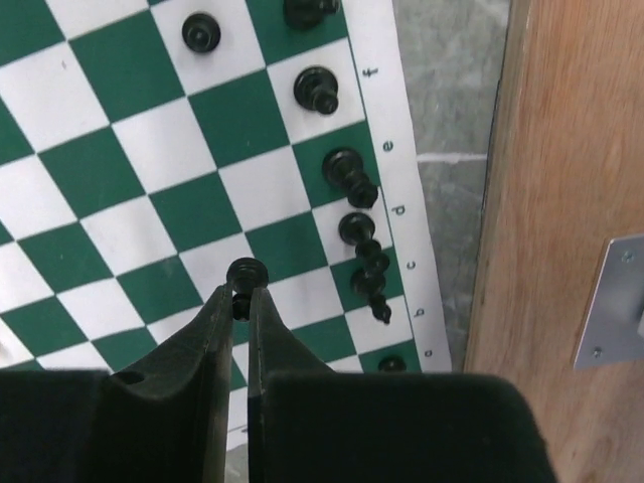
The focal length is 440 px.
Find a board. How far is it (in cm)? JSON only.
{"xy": [68, 161], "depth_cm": 20.3}
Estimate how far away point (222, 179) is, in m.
0.213
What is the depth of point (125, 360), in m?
0.269
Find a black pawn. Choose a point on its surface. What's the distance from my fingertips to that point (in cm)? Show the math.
Where the fingertips would meet: pixel (242, 294), depth ≈ 14.9 cm
Black pawn: pixel (199, 30), depth ≈ 17.4 cm
Forward = object depth − fingertip depth = 17.4 − 14.9 = 2.5 cm
Right of the fingertips ≈ -1.8 cm
Down from the fingertips ≈ -10.2 cm
Distance = √(forward² + right² + down²) = √(2.5² + (-1.8)² + (-10.2)²) = 10.7 cm
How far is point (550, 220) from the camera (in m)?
0.226
